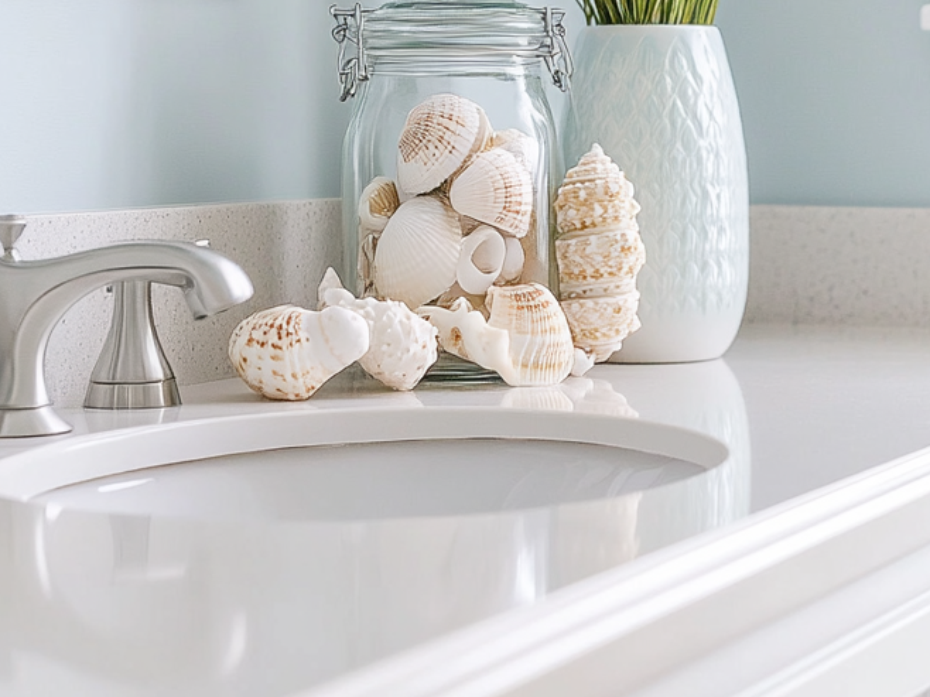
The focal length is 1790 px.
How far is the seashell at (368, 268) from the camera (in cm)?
122.9
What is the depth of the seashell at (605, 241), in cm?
126.9
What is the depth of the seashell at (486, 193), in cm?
120.4
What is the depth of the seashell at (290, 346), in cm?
107.9
